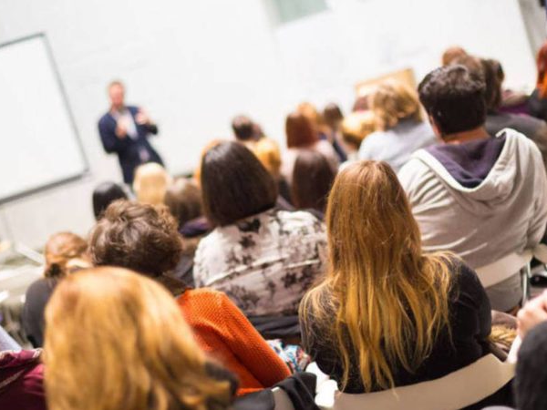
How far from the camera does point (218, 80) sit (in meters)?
8.72

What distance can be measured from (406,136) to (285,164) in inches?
50.8

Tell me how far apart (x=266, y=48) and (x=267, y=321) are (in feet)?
19.7

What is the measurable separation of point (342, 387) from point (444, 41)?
563 cm

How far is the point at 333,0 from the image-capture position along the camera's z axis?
7.90 m

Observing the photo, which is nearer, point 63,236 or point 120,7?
point 63,236

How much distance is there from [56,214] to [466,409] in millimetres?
7001

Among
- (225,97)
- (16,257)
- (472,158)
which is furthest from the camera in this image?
(225,97)

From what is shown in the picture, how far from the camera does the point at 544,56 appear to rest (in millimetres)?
4107

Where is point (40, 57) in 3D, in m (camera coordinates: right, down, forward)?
(-2.32, -1.47, 8.26)

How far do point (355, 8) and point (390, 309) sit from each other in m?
6.07

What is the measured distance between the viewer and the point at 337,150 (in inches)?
273

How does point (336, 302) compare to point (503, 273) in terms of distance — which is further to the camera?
point (503, 273)

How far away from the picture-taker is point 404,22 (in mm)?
7483

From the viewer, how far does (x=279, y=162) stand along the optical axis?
18.0ft

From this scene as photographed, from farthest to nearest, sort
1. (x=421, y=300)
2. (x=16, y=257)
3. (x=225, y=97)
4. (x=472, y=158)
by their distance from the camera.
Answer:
(x=225, y=97) > (x=16, y=257) > (x=472, y=158) > (x=421, y=300)

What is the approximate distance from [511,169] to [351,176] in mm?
1082

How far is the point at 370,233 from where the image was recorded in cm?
213

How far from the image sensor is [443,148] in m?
3.07

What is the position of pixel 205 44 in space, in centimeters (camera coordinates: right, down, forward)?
(-70, -167, 863)

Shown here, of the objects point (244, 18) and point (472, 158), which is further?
point (244, 18)

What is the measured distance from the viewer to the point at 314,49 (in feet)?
26.7

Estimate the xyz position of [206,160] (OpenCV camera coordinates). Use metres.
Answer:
(-0.25, -0.17, 3.11)
